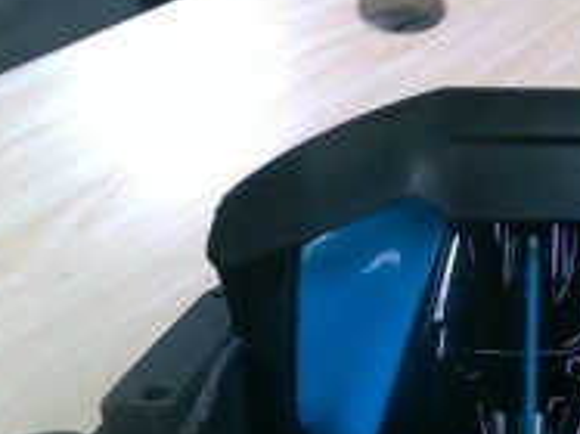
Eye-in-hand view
[INFO] pixel (54, 212) depth (from camera): 31.3 cm.
[INFO] larger camera distance pixel (435, 420) or pixel (75, 351): Pixel (75, 351).
[INFO] pixel (128, 323) or pixel (500, 165) farther away: Pixel (128, 323).
[INFO] pixel (13, 44) to pixel (7, 292) depth separation: 48.4 cm.
[INFO] pixel (128, 323) distance from pixel (435, 420): 21.6 cm.
